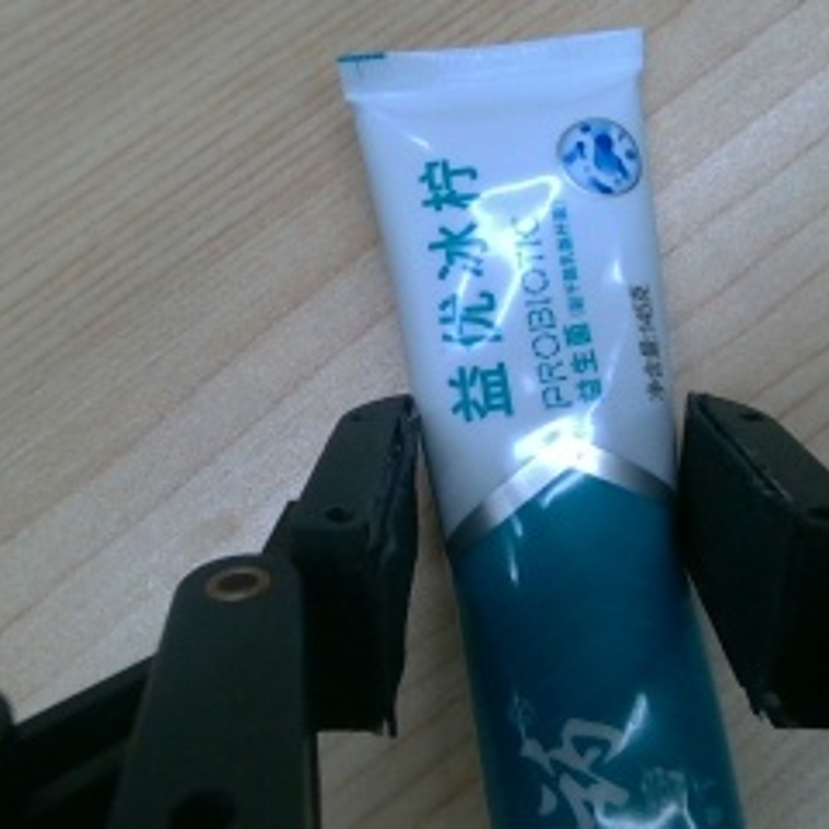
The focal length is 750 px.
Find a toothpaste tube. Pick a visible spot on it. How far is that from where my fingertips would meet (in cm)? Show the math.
Where the fingertips would meet: at (537, 464), depth ~ 11.4 cm
Toothpaste tube: at (495, 126), depth ~ 9.3 cm
Forward = object depth - fingertip depth = 9.3 - 11.4 = -2.1 cm
Right of the fingertips ~ -0.7 cm
Down from the fingertips ~ -4.3 cm
Distance = sqrt(forward**2 + right**2 + down**2) = sqrt((-2.1)**2 + (-0.7)**2 + (-4.3)**2) = 4.8 cm
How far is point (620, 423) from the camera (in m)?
0.086
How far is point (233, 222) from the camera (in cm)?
12.3
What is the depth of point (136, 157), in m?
0.126
